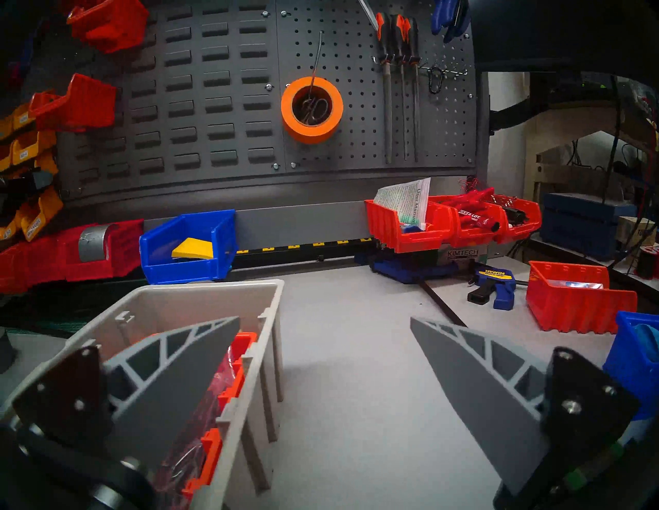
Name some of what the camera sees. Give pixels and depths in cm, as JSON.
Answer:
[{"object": "beige bin", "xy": [200, 302], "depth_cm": 23.1}]

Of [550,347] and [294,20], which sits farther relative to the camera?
[294,20]

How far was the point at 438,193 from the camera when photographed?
24.49 inches

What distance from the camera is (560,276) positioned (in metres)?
0.35

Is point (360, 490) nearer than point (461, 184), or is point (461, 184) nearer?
point (360, 490)

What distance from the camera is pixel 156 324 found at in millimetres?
236

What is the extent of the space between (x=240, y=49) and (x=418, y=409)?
62.8cm

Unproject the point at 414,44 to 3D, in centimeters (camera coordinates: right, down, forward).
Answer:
(18.3, -42.7, 44.6)

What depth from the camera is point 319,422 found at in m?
0.22

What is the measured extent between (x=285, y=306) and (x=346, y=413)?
0.764 feet

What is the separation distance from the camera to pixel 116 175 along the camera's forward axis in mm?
445

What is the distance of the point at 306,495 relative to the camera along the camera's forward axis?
15.5 cm

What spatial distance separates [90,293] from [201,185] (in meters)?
0.33

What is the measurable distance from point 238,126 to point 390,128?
0.31 metres

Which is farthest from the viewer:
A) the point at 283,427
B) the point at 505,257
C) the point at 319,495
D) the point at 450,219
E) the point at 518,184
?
the point at 518,184

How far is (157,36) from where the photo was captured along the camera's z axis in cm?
38.0

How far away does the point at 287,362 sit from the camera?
300mm

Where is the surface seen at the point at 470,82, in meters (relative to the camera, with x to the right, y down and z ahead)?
(0.345, -0.405, 0.518)
